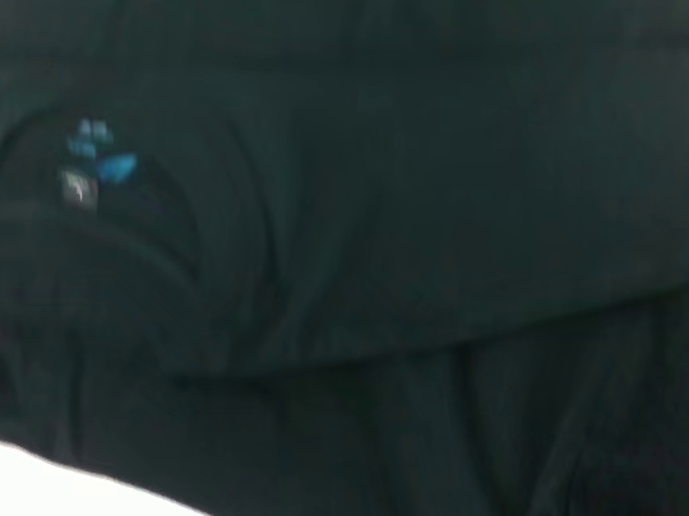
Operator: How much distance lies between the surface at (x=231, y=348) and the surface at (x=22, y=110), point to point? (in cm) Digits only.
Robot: 16.5
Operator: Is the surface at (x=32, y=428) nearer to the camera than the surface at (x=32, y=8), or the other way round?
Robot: surface at (x=32, y=428)
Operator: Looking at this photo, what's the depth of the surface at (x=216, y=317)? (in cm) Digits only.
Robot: 31.6
